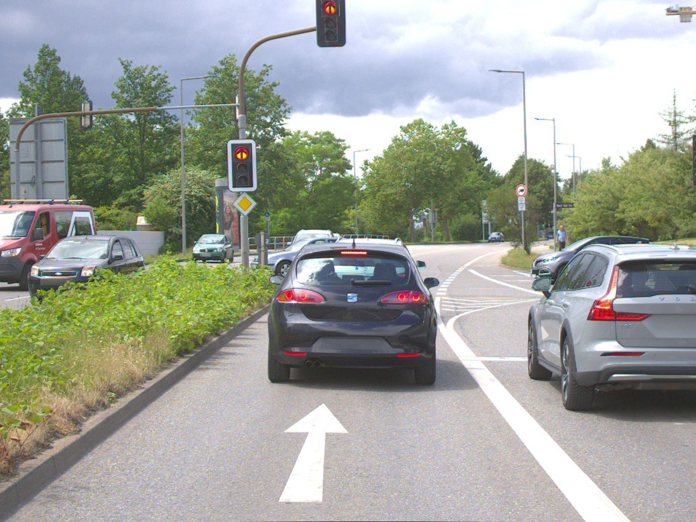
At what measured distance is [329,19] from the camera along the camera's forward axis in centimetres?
3226

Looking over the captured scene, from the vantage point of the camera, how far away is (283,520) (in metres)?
8.23

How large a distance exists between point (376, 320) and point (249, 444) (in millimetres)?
3619

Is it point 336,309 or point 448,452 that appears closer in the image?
point 448,452

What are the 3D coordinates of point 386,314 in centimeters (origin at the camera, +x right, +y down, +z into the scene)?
(37, 52, 1452)

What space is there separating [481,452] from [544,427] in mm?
1554

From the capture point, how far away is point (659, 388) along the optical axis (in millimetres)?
12028

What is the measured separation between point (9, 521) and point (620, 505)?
3.54 metres

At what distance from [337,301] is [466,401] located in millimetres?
1587

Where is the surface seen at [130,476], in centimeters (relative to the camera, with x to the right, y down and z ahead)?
(-140, 138, 963)

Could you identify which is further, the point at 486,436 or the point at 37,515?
the point at 486,436

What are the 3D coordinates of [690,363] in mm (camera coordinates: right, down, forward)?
(2738, 810, 11893)

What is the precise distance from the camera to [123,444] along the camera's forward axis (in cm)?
1094

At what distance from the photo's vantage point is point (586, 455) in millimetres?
10749

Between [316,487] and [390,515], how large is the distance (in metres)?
0.96

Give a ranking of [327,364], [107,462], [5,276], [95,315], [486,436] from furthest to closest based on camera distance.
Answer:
[5,276], [95,315], [327,364], [486,436], [107,462]

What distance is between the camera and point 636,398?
41.7 ft

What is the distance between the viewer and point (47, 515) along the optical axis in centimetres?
825

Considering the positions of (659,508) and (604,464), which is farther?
(604,464)

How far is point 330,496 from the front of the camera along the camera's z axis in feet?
29.5

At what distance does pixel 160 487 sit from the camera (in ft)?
30.4

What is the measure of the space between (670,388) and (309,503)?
4.33 metres

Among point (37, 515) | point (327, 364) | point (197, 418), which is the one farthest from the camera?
point (327, 364)
